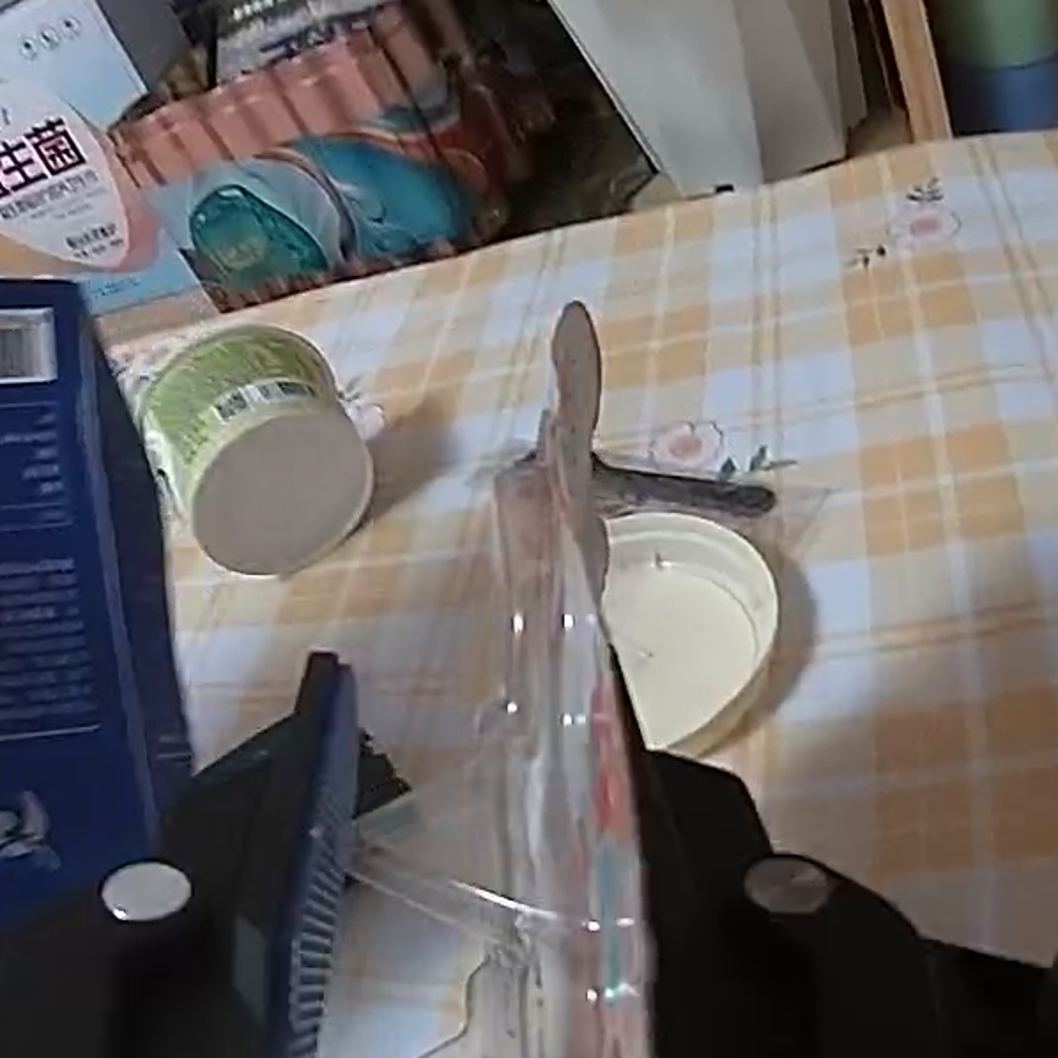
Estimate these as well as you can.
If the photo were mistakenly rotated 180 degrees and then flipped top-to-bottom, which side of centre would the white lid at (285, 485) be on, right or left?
right
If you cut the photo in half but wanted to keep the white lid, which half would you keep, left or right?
left
